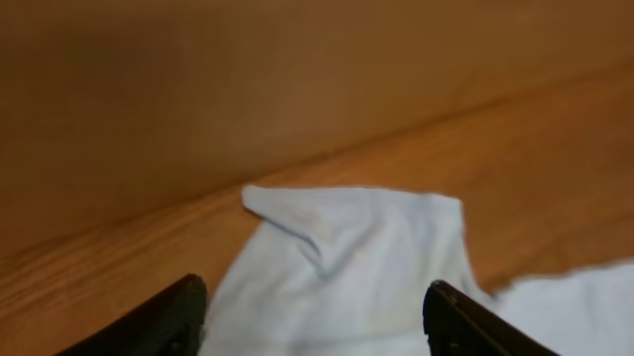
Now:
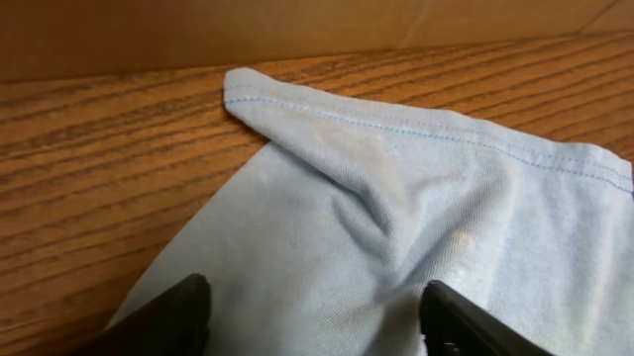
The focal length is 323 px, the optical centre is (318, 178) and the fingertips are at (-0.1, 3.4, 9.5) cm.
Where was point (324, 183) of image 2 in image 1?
[292, 235]
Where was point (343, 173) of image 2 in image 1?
[298, 230]
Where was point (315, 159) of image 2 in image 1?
[285, 225]
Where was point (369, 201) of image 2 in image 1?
[312, 242]
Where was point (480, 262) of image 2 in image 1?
[366, 261]
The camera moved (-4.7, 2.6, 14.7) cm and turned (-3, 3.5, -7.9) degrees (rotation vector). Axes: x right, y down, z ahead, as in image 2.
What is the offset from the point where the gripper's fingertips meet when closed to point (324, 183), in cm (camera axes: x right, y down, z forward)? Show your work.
In image 1: (292, 235)
Lens distortion: small
Corrected for the turn = (292, 235) rotated by (3, -3.5, 7.9) degrees = (266, 213)
Shift in x = 266 − 324 = -58 px
Pixels from centre = 266 − 318 = -52 px
Depth = (focal length × move right − pixels from centre × move ahead) / shift = (323 × (-4.7) − (-52) × 14.7) / (-58) = (-1518.1 − (-764.4)) / (-58) = -753.7 / (-58) = 13.0 cm
Right of the camera = (x − centre x) × depth / focal length = (324 − 318) × 13.0 / 323 = 0.2 cm
Down from the camera = (y − centre y) × depth / focal length = (183 − 178) × 13.0 / 323 = 0.2 cm
From the fingertips = (right, down, depth) − fingertips = (0.2, 0.2, 13.0) − (-0.1, 3.4, 9.5) = (0.3, -3.2, 3.5) cm
Would closing now pinch that exact spot? no
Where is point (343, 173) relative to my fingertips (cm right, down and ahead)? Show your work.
In image 1: (298, 230)
Lens distortion: small
Corrected for the turn = (298, 230) rotated by (3, -3.5, 7.9) degrees = (273, 209)
Shift in x = 273 − 343 = -70 px
Pixels from centre = 273 − 318 = -45 px
Depth = (focal length × move right − pixels from centre × move ahead) / shift = (323 × (-4.7) − (-45) × 14.7) / (-70) = (-1518.1 − (-661.5)) / (-70) = -856.6 / (-70) = 12.2 cm
Right of the camera = (x − centre x) × depth / focal length = (343 − 318) × 12.2 / 323 = 0.9 cm
Down from the camera = (y − centre y) × depth / focal length = (173 − 178) × 12.2 / 323 = -0.2 cm
From the fingertips = (right, down, depth) − fingertips = (0.9, -0.2, 12.2) − (-0.1, 3.4, 9.5) = (1.0, -3.6, 2.7) cm
Would closing now pinch that exact spot? no
